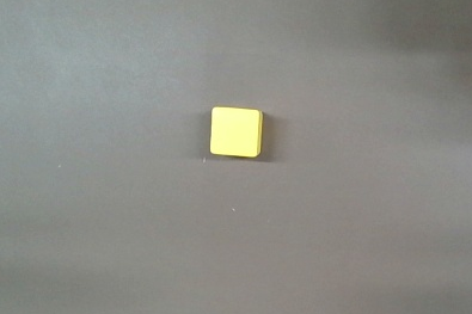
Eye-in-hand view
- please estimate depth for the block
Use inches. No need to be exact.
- About 19 inches
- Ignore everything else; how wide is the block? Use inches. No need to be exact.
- About 2 inches
